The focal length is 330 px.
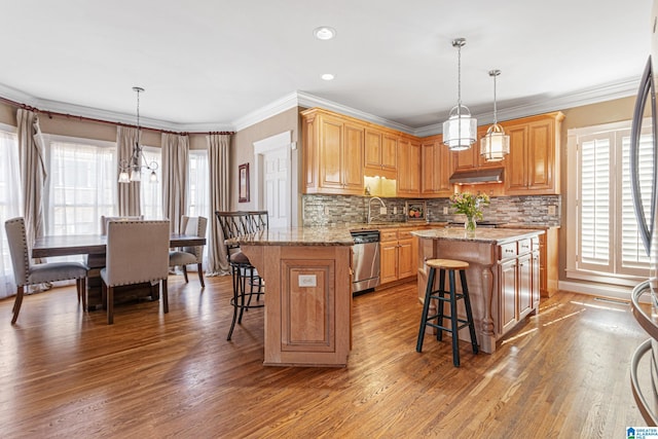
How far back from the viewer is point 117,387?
2062 mm

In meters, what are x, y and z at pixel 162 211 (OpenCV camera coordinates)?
(-2.82, -0.14, 5.54)

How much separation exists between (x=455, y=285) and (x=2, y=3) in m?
4.10

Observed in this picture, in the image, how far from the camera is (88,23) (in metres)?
2.67

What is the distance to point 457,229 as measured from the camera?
3475mm

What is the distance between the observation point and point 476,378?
215cm

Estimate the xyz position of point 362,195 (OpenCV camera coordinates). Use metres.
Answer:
(0.50, -0.35, 4.90)

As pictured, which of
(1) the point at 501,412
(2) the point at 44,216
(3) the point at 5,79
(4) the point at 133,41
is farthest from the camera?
(2) the point at 44,216

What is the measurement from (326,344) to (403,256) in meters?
2.84

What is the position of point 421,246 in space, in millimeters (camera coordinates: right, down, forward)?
(856, 249, 3037)

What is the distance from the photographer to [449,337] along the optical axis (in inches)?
113

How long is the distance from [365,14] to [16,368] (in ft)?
12.0

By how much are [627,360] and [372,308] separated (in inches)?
84.2

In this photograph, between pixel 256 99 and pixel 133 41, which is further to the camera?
pixel 256 99

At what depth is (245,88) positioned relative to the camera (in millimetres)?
4137

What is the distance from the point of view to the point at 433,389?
203 cm

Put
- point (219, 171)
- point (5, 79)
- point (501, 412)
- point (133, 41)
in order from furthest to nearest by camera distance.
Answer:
point (219, 171), point (5, 79), point (133, 41), point (501, 412)

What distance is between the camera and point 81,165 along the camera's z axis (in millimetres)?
4961

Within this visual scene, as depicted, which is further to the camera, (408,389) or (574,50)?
(574,50)

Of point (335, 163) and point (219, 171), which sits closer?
point (335, 163)

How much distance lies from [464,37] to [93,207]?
5.49 metres

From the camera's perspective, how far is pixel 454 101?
4566 millimetres

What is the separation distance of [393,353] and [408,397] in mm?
596
